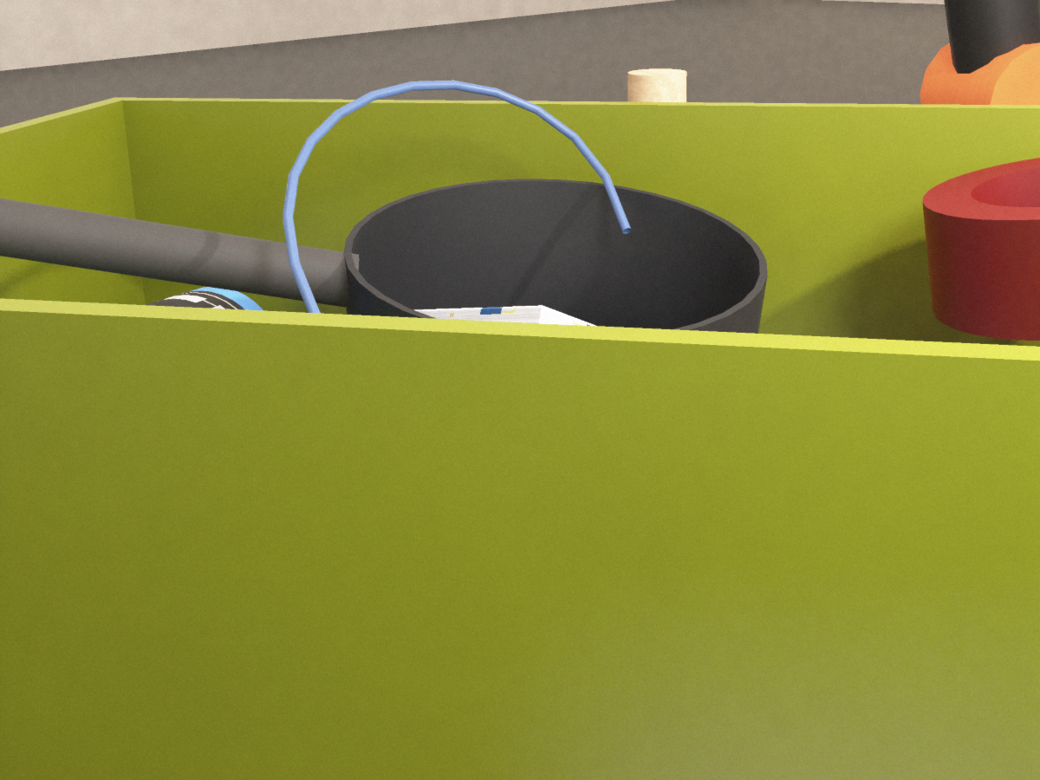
How much distance separates the camera from the point at <594, 719>? (Unit: meters) Leave out the unit.
Answer: 0.366
is the point at <344, 92> nearer to camera compared to the point at <48, 294>
Answer yes or no.
Answer: No
How do the point at <913, 94> and the point at <660, 703> compare, which is closer to the camera?
Answer: point at <660, 703>
